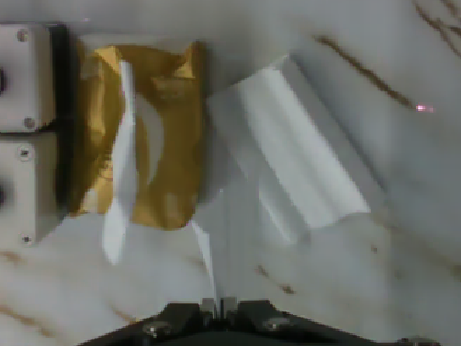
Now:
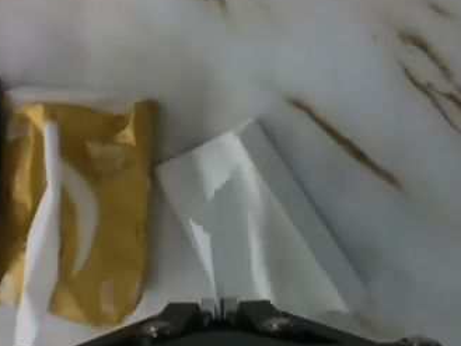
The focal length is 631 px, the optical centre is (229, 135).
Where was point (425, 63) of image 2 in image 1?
[434, 2]
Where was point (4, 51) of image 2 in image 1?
[71, 2]
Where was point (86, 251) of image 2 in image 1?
[155, 168]
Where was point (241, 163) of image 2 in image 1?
[279, 92]
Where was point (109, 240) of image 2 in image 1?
[173, 159]
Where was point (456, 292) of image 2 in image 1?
[460, 195]
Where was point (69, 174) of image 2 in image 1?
[141, 103]
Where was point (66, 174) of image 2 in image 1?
[139, 103]
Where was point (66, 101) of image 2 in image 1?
[134, 43]
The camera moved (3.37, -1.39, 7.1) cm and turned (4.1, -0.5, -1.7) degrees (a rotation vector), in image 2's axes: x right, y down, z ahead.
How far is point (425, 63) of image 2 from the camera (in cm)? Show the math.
Match in image 1: (434, 2)
Lens distortion: small
With the camera's turn undone = (434, 2) rotated by (-4.1, 0.5, 1.7) degrees = (441, 54)
Disparity in x = 441 - 425 = 16 px
Pixels from centre = 441 - 229 = 212 px
Depth = (focal length · move right - pixels from centre · move ahead) / disparity = (631 · 3.37 - 212 · 7.1) / 16 = (2126.47 - 1505.2) / 16 = 621.27 / 16 = 38.8 cm
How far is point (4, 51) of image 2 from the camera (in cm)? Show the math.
Match in image 1: (71, 2)
Lens distortion: small
With the camera's turn undone = (71, 2) rotated by (-4.1, 0.5, 1.7) degrees = (82, 44)
Disparity in x = 82 - 4 = 78 px
Pixels from centre = 82 - 229 = -147 px
Depth = (focal length · move right - pixels from centre · move ahead) / disparity = (631 · 3.37 - (-147) · 7.1) / 78 = (2126.47 - (-1043.7)) / 78 = 3170.17 / 78 = 40.6 cm
